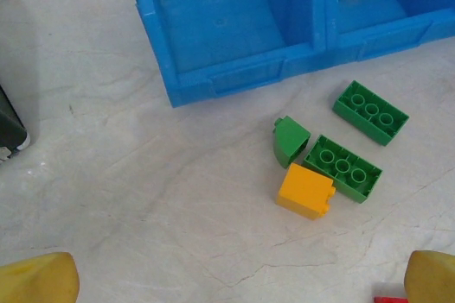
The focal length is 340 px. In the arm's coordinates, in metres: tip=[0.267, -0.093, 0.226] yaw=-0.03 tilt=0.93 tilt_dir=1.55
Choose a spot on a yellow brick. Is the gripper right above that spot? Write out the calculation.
Yellow brick: at (306, 191)
Going straight down, the gripper lands at: (240, 301)
Offset right in the picture ≈ 0.057 m
Offset up in the picture ≈ 0.083 m
Picture right, in the arm's axes = (cos(yaw), sin(yaw)) = (cos(-0.03), sin(-0.03)) = (1.000, -0.030)
Picture up, in the arm's axes = (-sin(yaw), cos(yaw)) = (0.030, 1.000)
Move = offset right × picture right + offset up × picture up = 0.057 × (1.000, -0.030) + 0.083 × (0.030, 1.000) = (0.059, 0.081) m
Target = tip + move = (0.267, -0.093) + (0.059, 0.081) = (0.326, -0.012) m
Length of the move = √(0.059² + 0.081²) = 0.100 m
Lined up (within 0.02 m)? 0.100 ≥ 0.02, so no
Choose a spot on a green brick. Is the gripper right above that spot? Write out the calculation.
Green brick: at (358, 106)
Going straight down, the gripper lands at: (240, 301)
Offset right in the picture ≈ 0.116 m
Offset up in the picture ≈ 0.170 m
Picture right, in the arm's axes = (cos(yaw), sin(yaw)) = (cos(-0.03), sin(-0.03)) = (1.000, -0.030)
Picture up, in the arm's axes = (-sin(yaw), cos(yaw)) = (0.030, 1.000)
Move = offset right × picture right + offset up × picture up = 0.116 × (1.000, -0.030) + 0.170 × (0.030, 1.000) = (0.121, 0.167) m
Target = tip + move = (0.267, -0.093) + (0.121, 0.167) = (0.388, 0.074) m
Length of the move = √(0.121² + 0.167²) = 0.206 m
Lined up (within 0.02 m)? 0.206 ≥ 0.02, so no
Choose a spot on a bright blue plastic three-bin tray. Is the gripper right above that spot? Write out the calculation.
Bright blue plastic three-bin tray: at (264, 20)
Going straight down, the gripper lands at: (240, 301)
Offset right in the picture ≈ 0.030 m
Offset up in the picture ≈ 0.300 m
Picture right, in the arm's axes = (cos(yaw), sin(yaw)) = (cos(-0.03), sin(-0.03)) = (1.000, -0.030)
Picture up, in the arm's axes = (-sin(yaw), cos(yaw)) = (0.030, 1.000)
Move = offset right × picture right + offset up × picture up = 0.030 × (1.000, -0.030) + 0.300 × (0.030, 1.000) = (0.039, 0.299) m
Target = tip + move = (0.267, -0.093) + (0.039, 0.299) = (0.306, 0.206) m
Length of the move = √(0.039² + 0.299²) = 0.302 m
Lined up (within 0.02 m)? 0.302 ≥ 0.02, so no
